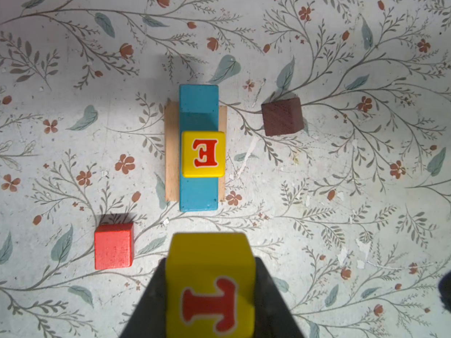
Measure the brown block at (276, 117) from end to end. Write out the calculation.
Real span: about 3.5 cm
Edges: (263, 120), (301, 114)
Apparent span = sqrt((301 - 263)^2 + (120 - 114)^2) = 38 px
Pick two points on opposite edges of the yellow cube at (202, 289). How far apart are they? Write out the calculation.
Real span: about 2.8 cm
Edges: (167, 290), (254, 289)
Apparent span = sqrt((254 - 167)^2 + (290 - 289)^2) = 87 px
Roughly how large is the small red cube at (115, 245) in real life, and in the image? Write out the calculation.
Real span: about 3.1 cm
Edges: (94, 246), (133, 245)
Apparent span = sqrt((133 - 94)^2 + (246 - 245)^2) = 39 px
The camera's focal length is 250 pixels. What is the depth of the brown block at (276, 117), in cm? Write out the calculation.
Distance = focal length * real span / apparent span = 250 * 3.5 / 38 = 23.0 cm
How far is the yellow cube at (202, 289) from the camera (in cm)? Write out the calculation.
Distance = focal length * real span / apparent span = 250 * 2.8 / 87 = 8.0 cm
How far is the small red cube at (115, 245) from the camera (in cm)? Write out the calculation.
Distance = focal length * real span / apparent span = 250 * 3.1 / 39 = 19.9 cm
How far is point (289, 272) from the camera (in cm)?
24.6
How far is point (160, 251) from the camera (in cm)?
22.6
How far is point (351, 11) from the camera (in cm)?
24.7
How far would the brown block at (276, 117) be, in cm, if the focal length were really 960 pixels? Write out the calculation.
Distance = focal length * real span / apparent span = 960 * 3.5 / 38 = 88.4 cm
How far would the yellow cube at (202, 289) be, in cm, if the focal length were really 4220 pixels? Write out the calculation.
Distance = focal length * real span / apparent span = 4220 * 2.8 / 87 = 135.8 cm
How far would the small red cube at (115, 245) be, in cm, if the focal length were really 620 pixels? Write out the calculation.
Distance = focal length * real span / apparent span = 620 * 3.1 / 39 = 49.3 cm
